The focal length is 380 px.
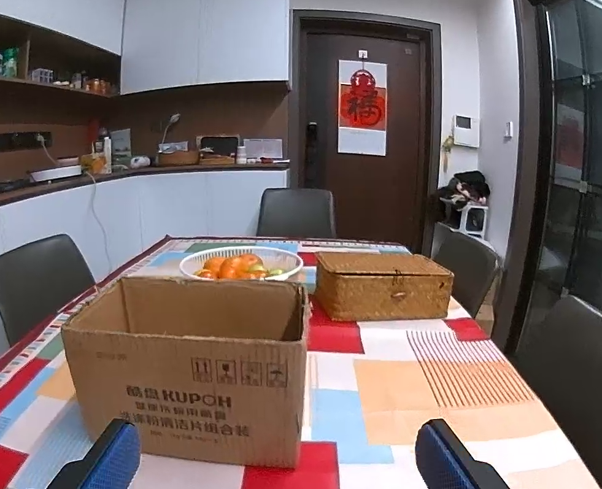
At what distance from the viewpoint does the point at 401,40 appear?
233.3cm

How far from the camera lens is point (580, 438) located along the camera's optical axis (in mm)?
407

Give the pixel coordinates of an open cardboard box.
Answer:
(190, 367)

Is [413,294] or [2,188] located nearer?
[413,294]

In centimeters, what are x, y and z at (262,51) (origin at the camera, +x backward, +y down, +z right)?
(-193.9, -110.5, -19.7)

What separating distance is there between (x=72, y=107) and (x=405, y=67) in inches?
85.03

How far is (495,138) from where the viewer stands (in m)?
2.037

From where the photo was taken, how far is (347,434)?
38.2 cm

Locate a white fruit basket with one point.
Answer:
[240, 263]

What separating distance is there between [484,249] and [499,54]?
1.744 meters

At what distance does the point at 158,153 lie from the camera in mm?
2174

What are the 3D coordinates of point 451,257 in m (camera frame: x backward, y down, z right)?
(-1.018, 0.024, 0.426)

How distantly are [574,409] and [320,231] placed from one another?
1.487m

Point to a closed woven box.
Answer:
(385, 284)

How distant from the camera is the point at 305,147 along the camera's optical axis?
2515 millimetres

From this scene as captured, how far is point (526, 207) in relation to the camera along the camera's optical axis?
1.750m

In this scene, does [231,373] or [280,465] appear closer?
[231,373]

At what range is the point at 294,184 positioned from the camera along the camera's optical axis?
2.353m

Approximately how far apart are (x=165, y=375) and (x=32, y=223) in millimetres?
1242

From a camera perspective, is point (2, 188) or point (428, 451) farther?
point (2, 188)
